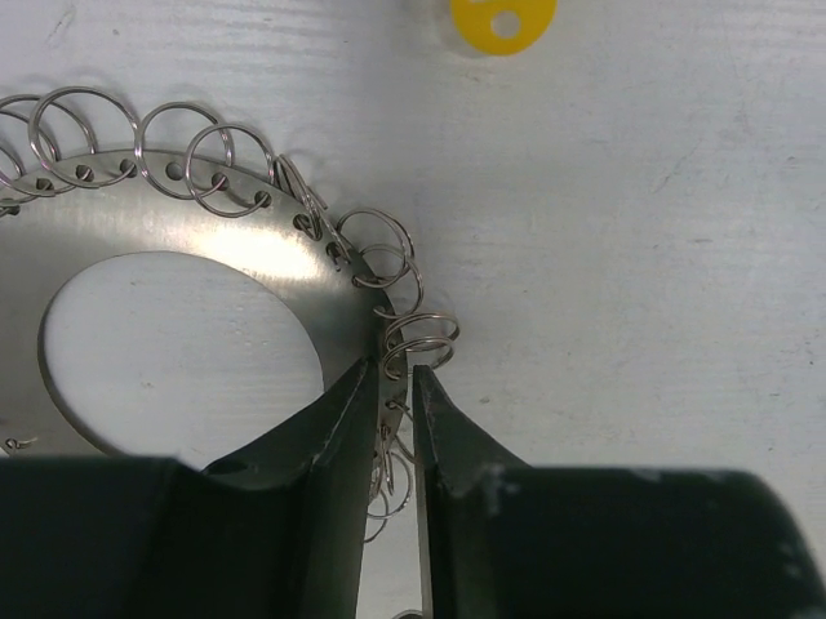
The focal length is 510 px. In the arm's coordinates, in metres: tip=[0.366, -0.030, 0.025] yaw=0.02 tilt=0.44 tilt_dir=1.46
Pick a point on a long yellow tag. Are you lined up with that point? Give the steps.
Long yellow tag: at (471, 22)
Spot straight below the gripper: (392, 355)
Error right in the image ≈ 0.018 m
Error up in the image ≈ 0.090 m
Image right, in the arm's axes = (cos(yaw), sin(yaw)) = (cos(0.02), sin(0.02)) = (1.000, 0.020)
Image up, in the arm's axes = (-sin(yaw), cos(yaw)) = (-0.020, 1.000)
Move = error right · image right + error up · image up = 0.018 · (1.000, 0.020) + 0.090 · (-0.020, 1.000) = (0.016, 0.090) m
New position = tip + move = (0.366, -0.030) + (0.016, 0.090) = (0.382, 0.060) m
Distance to move = √(0.016² + 0.090²) = 0.091 m
Lined up (within 0.02 m)? 0.091 ≥ 0.02, so no
